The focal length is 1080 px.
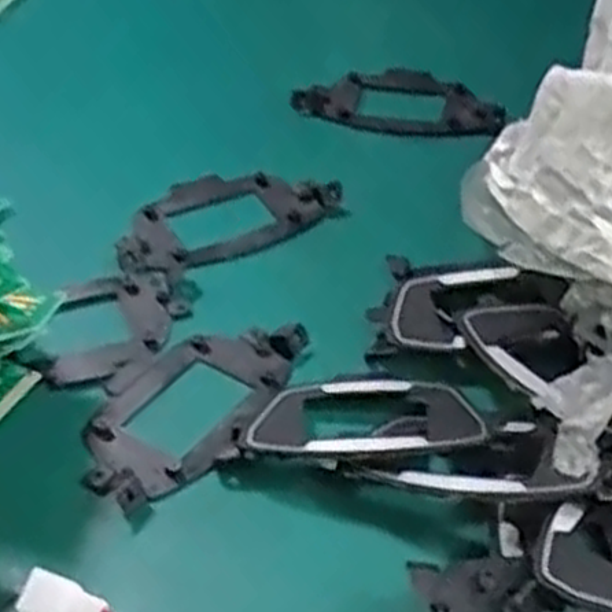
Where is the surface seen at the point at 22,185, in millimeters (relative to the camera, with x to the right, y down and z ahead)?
(-331, -140, 1264)

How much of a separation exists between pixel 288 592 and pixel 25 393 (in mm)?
156

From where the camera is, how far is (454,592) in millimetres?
391

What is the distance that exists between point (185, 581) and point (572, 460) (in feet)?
0.522

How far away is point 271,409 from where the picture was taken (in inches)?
18.64

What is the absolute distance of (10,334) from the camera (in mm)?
441

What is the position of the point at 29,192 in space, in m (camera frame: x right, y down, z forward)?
(-0.329, -0.134, 1.289)

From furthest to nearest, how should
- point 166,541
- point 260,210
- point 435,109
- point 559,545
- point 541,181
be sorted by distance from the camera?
point 435,109, point 260,210, point 541,181, point 166,541, point 559,545

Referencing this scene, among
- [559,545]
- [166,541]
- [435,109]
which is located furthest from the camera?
[435,109]

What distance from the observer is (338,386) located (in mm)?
485

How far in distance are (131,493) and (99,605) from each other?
0.192 feet

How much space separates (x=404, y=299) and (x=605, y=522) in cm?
15.4

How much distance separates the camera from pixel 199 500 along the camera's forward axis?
450mm

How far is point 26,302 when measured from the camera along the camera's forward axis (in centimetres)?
47.6

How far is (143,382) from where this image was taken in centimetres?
50.1

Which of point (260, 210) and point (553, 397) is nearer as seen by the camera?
point (553, 397)

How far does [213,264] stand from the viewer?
1.834 ft

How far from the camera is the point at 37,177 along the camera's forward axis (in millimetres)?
1281

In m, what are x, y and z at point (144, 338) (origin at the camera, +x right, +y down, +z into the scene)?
(-0.078, 0.016, 0.522)

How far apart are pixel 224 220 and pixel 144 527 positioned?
0.202 m

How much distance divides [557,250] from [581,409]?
7.9 cm

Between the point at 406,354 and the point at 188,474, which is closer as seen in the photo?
the point at 188,474

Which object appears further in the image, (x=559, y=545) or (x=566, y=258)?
(x=566, y=258)
